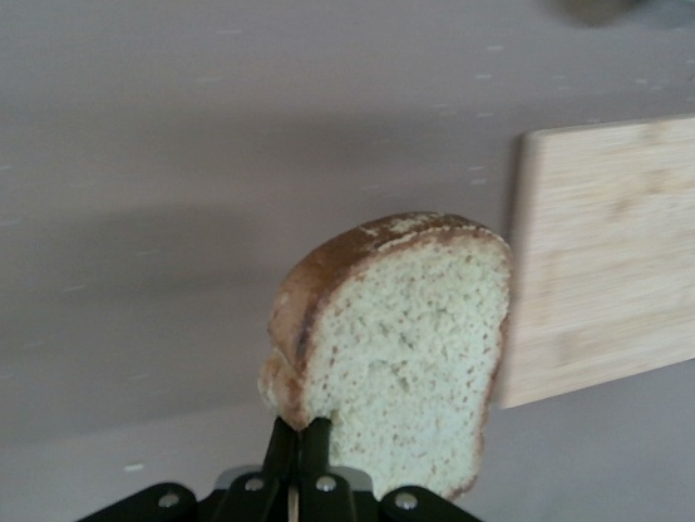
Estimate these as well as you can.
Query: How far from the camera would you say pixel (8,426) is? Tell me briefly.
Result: Pixel (8,426) is at a depth of 12 in.
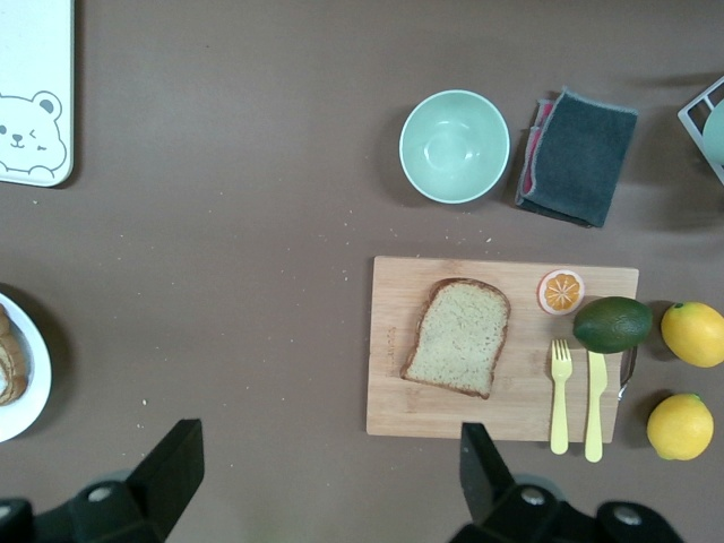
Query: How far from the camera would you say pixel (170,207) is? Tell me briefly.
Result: Pixel (170,207) is at a depth of 21 in.
